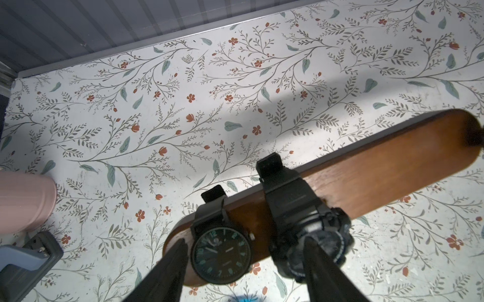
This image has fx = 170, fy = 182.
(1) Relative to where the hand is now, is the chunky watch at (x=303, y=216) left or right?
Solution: right
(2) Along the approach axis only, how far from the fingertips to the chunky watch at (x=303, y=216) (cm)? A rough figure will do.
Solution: 1 centimetre
